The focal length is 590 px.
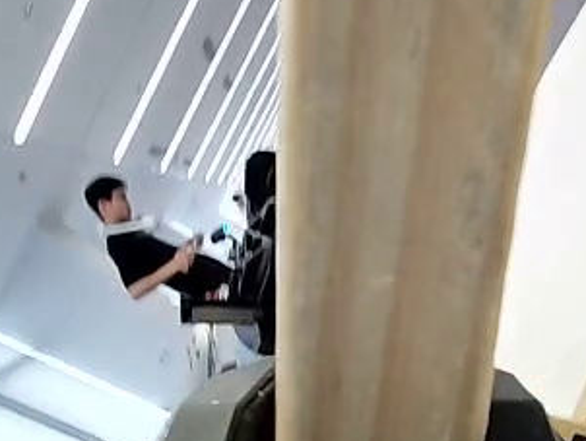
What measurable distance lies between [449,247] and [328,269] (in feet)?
0.042

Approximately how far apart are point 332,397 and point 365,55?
0.116 ft

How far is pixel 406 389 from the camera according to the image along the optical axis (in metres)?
0.061

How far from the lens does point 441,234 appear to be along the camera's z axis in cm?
6.1

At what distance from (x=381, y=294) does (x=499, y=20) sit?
2.9cm

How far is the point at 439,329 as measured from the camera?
0.061 metres

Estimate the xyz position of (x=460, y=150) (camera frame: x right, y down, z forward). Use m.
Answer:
(0.017, -0.007, 0.062)

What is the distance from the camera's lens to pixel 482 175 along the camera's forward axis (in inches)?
2.42

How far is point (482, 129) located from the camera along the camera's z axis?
6.2cm

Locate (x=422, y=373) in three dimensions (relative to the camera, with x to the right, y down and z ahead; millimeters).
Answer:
(14, 16, 61)

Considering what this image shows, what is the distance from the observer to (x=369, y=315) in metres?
0.062

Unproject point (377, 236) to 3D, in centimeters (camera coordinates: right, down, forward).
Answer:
(0.9, 0.2, 6.2)

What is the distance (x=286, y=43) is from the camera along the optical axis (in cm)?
6.5

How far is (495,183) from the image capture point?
0.202ft

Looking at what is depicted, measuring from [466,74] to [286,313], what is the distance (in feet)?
0.100

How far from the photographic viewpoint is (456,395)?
6.1 centimetres
